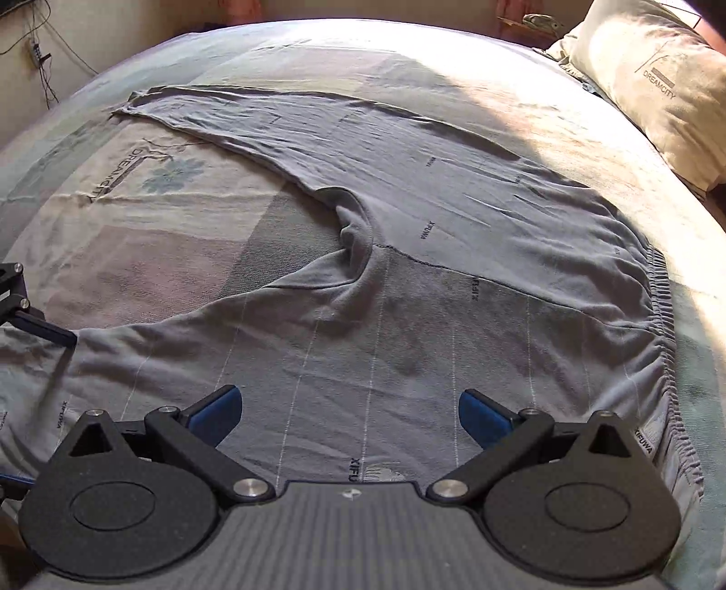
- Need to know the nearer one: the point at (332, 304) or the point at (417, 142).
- The point at (332, 304).
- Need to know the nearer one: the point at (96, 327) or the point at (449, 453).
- The point at (449, 453).
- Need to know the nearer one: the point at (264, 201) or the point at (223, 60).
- The point at (264, 201).
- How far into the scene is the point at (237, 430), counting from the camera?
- 16.1 cm.
